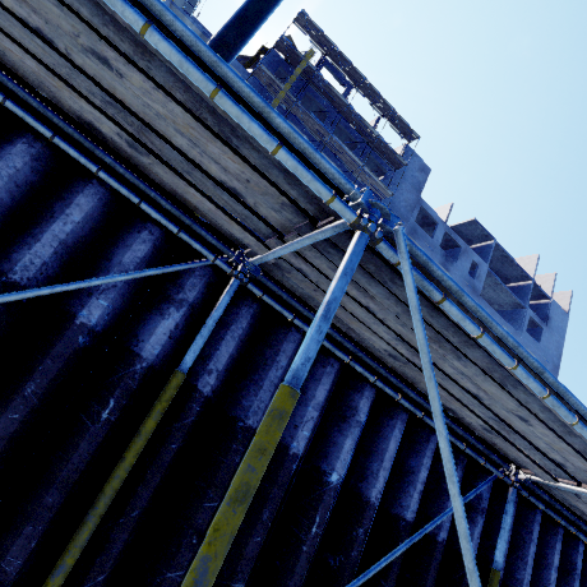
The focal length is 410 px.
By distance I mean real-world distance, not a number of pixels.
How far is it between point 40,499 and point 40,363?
0.84m

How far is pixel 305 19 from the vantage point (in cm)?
3499

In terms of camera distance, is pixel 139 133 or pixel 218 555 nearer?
pixel 218 555

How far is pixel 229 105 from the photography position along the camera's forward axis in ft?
5.55

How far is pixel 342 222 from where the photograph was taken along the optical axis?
2.26 m

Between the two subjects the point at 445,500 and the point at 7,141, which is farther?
the point at 445,500

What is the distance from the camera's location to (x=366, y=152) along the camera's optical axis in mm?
38659

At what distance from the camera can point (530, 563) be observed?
4996 mm

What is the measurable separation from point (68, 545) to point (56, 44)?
2.92 meters

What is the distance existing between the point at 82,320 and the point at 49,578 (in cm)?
152

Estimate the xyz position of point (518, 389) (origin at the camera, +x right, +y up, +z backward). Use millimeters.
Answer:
(1650, -700, -3163)

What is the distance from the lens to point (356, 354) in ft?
12.7

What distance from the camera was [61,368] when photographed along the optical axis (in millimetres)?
2654

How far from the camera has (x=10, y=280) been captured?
99.8 inches

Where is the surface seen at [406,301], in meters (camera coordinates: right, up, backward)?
(0.74, -0.05, -2.77)

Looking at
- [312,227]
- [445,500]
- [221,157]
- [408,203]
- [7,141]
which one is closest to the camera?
[221,157]

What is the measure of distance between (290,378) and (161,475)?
70.6 inches

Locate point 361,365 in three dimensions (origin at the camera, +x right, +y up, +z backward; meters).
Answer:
(0.66, -0.70, -4.13)

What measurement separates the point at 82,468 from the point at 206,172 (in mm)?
2093

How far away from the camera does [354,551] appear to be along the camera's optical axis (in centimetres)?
372

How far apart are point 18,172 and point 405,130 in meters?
43.0

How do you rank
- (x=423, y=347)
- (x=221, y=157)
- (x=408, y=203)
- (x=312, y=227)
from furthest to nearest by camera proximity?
1. (x=408, y=203)
2. (x=312, y=227)
3. (x=221, y=157)
4. (x=423, y=347)

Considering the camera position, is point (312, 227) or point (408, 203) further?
point (408, 203)
